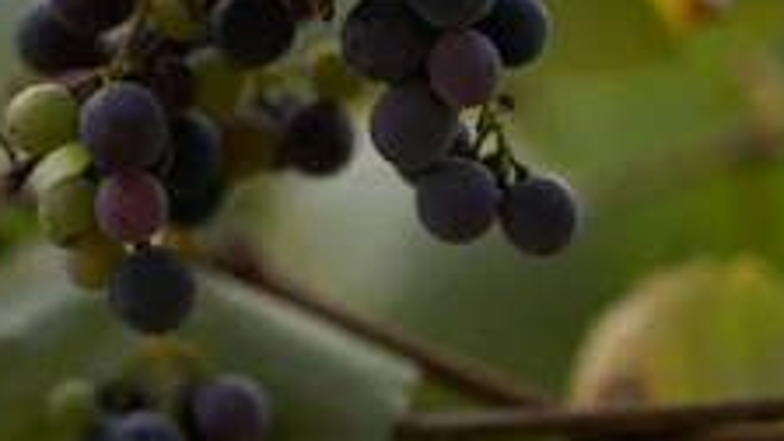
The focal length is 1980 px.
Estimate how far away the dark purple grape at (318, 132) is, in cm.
56.4
